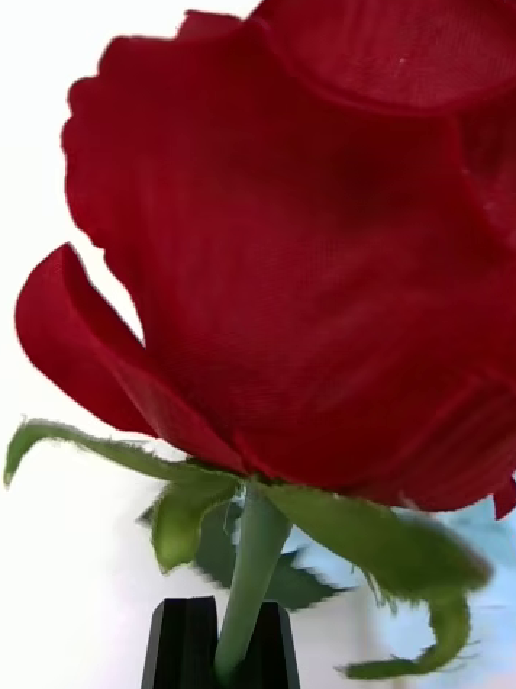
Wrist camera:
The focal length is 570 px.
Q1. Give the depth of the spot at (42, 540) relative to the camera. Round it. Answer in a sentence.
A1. The spot at (42, 540) lies at roughly 11 in from the camera.

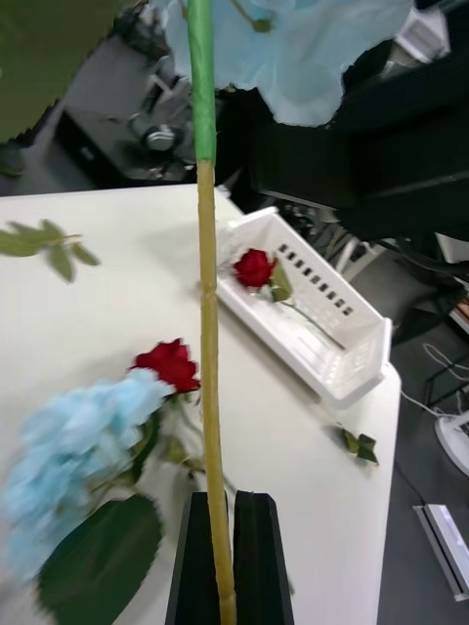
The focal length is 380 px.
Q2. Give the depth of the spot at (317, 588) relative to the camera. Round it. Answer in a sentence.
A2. The spot at (317, 588) lies at roughly 17 in from the camera.

